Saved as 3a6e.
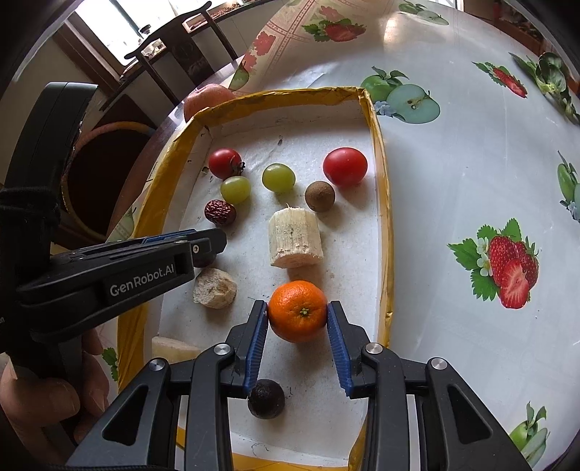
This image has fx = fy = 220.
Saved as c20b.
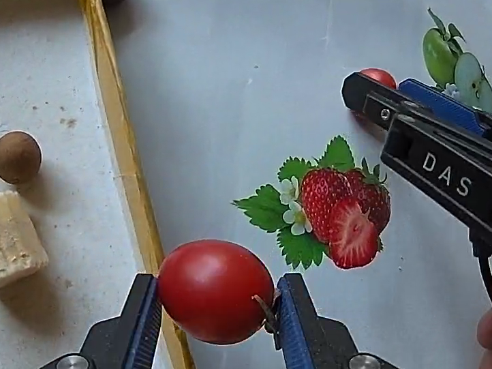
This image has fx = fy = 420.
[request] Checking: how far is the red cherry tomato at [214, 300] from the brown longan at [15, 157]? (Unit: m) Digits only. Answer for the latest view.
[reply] 0.10
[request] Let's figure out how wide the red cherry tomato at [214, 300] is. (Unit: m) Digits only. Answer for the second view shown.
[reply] 0.03
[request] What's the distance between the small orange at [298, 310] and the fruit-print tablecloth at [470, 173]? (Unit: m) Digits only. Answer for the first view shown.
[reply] 0.18
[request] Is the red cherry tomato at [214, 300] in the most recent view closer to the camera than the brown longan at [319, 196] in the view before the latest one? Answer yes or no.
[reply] Yes
